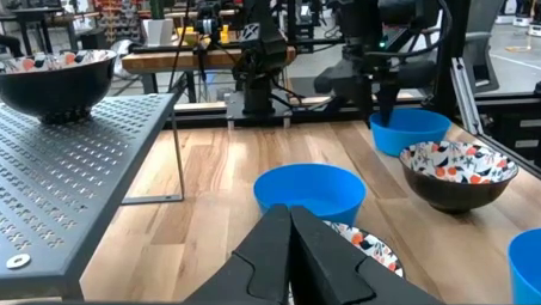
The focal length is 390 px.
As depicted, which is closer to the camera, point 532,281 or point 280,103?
point 532,281

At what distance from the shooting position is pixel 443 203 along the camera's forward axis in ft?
1.394

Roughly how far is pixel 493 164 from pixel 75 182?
44.3cm

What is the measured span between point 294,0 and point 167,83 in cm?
80.7

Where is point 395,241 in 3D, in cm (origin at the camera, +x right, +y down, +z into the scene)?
(12.8, 9.1, 40.0)

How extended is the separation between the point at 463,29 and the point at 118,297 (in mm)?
714

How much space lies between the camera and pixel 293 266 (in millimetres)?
89

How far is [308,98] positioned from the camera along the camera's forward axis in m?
0.841

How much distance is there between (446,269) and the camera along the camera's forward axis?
1.171 ft

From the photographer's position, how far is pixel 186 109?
83.3cm

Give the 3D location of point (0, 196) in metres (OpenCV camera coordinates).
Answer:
(-0.164, 0.027, 0.227)

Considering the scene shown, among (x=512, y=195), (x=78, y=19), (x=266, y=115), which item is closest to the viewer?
(x=512, y=195)

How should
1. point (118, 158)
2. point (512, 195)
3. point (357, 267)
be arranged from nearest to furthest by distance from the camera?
point (357, 267) < point (118, 158) < point (512, 195)

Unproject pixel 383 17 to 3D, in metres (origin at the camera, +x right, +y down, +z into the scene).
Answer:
(0.159, -0.190, 0.551)

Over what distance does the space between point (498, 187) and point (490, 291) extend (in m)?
0.116

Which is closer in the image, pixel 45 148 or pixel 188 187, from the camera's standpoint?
pixel 45 148

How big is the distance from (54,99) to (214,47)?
1.576m

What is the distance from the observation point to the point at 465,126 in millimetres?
706

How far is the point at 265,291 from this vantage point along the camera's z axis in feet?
0.199

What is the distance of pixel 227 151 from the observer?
64.5cm

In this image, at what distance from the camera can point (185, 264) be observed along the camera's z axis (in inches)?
14.68

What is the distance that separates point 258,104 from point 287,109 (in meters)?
0.061

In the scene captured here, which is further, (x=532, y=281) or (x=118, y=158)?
(x=532, y=281)
